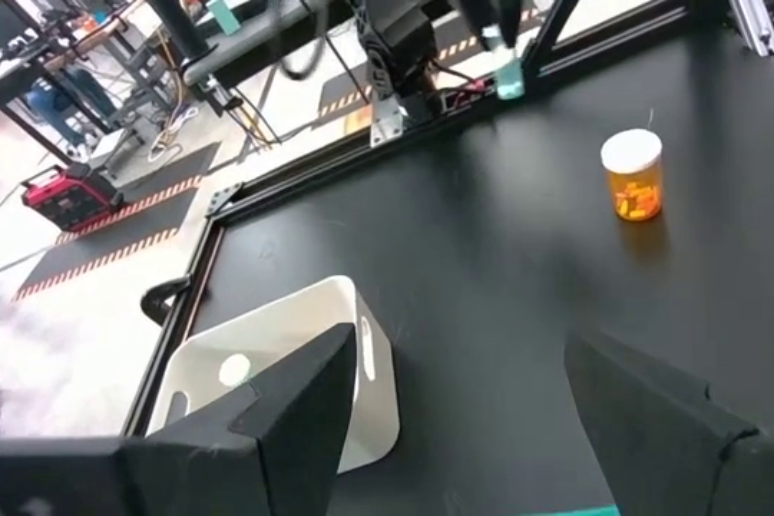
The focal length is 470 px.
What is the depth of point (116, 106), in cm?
369.3
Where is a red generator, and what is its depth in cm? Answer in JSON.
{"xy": [70, 194], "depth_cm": 307.7}
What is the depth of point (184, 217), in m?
2.733
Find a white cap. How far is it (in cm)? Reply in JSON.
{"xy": [632, 149], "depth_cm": 37.5}
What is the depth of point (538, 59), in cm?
58.6
